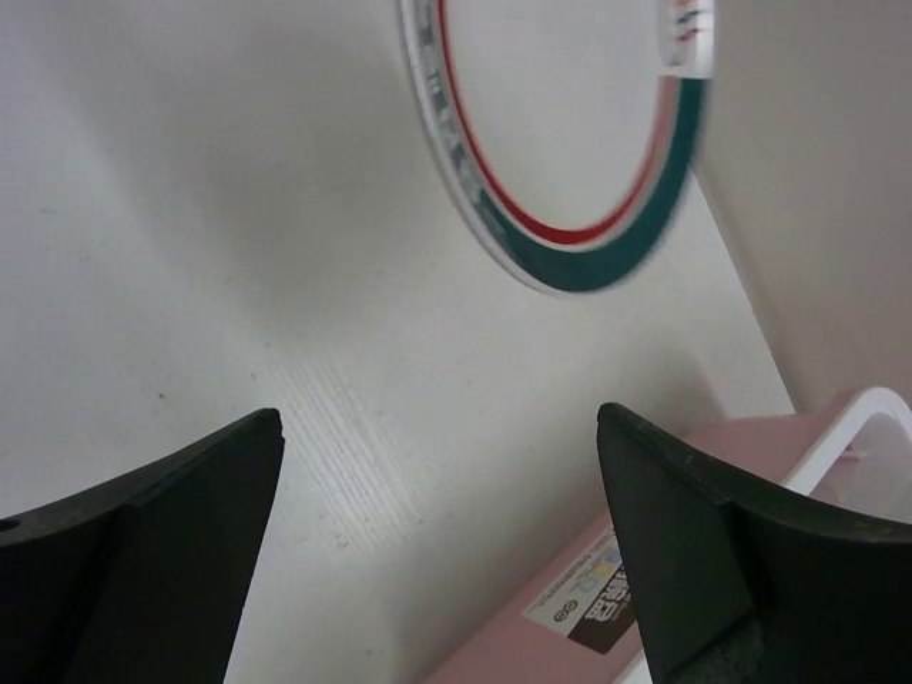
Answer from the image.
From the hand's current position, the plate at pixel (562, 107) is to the right.
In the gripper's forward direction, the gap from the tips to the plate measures 107mm.
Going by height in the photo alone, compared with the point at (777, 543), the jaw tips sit higher.
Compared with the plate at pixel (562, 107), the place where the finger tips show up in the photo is lower.
